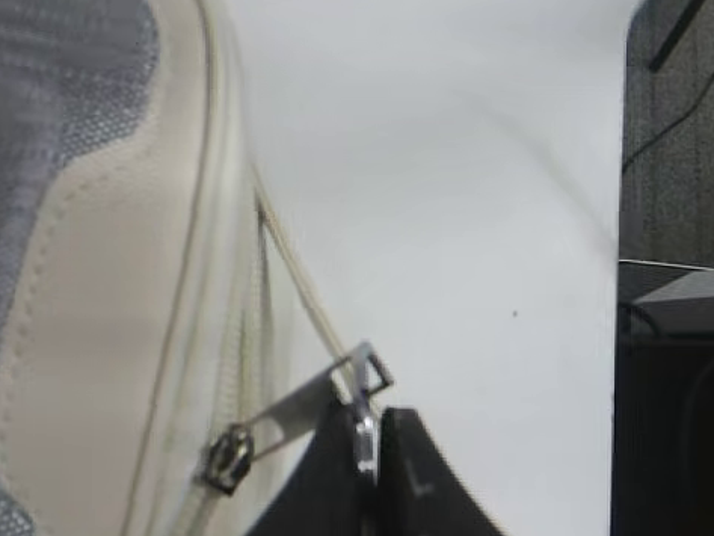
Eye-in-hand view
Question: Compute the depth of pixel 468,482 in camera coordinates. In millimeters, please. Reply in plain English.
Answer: 260mm, roughly.

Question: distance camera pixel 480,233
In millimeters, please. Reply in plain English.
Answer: 282mm from the camera.

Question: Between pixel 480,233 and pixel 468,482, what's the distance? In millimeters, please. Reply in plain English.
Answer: It comes to 91mm.

